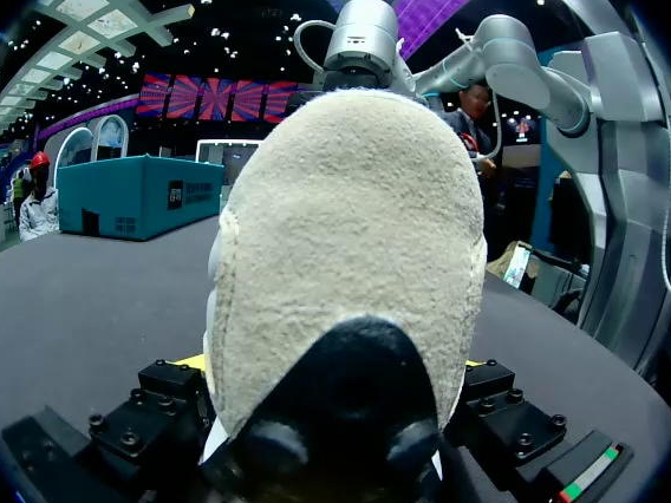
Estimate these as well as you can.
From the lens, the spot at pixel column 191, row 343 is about 14 centimeters away.
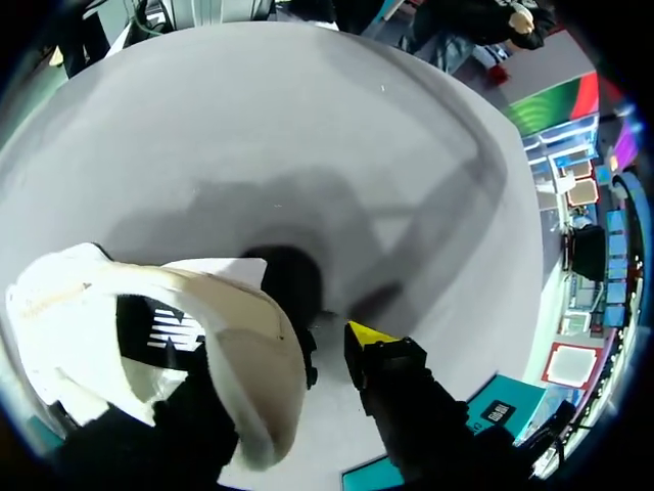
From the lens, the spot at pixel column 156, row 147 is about 13 centimeters away.
